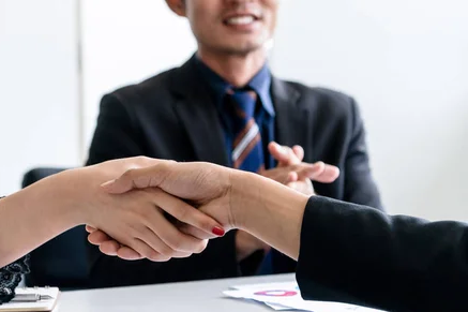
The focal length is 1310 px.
The distance between the lens and the black blazer at (199, 136) is 1.87 metres.
In this photo, of the spot at pixel (359, 160) and the spot at pixel (412, 303), the one closer to the camera is the spot at pixel (412, 303).
Comparing how far the spot at pixel (230, 46) and the spot at pixel (333, 232) are from the camera, the nearer is the spot at pixel (333, 232).
The black blazer at (199, 136) and the spot at pixel (412, 303) are 0.77 metres apart.
The spot at pixel (230, 46) and the spot at pixel (359, 160) sit about 0.26 metres from each other.
